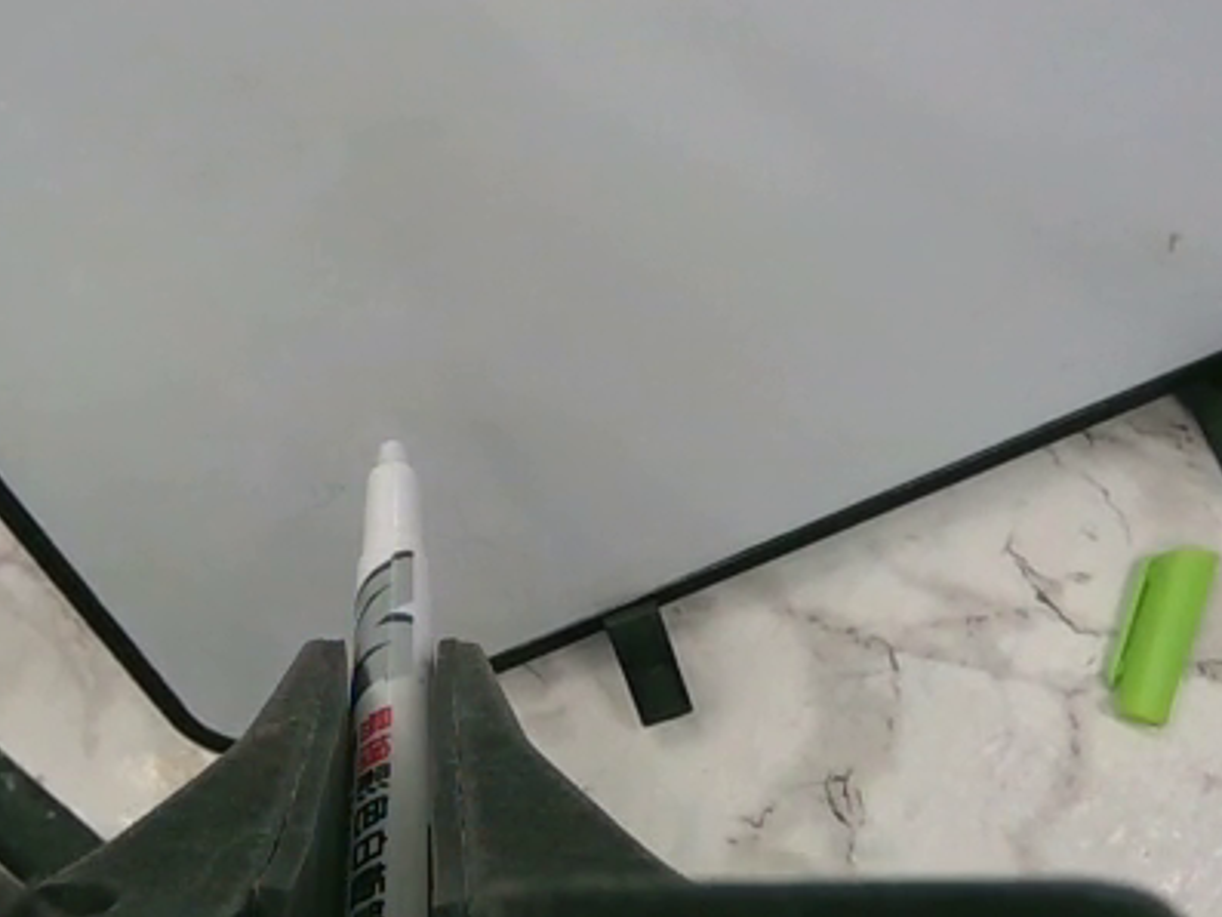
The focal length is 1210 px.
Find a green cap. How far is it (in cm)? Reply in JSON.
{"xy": [1152, 660], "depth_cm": 27.5}
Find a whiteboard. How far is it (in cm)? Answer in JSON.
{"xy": [253, 124], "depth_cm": 22.5}
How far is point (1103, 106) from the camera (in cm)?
24.1
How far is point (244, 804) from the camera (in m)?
0.09
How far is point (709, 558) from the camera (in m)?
0.29
